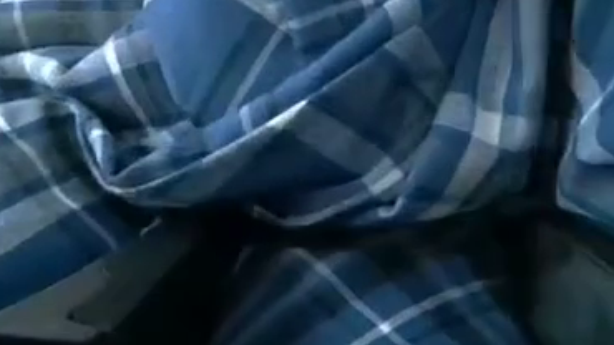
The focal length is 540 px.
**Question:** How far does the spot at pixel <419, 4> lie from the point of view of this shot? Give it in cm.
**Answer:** 7.6

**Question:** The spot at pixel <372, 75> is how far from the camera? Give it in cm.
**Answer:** 7.9

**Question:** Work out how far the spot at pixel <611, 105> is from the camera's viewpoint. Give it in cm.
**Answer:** 7.2

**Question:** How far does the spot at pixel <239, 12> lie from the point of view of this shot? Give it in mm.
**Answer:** 87

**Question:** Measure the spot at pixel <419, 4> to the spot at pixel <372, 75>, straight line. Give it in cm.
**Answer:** 1.2

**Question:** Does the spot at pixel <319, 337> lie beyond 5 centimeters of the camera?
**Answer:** Yes

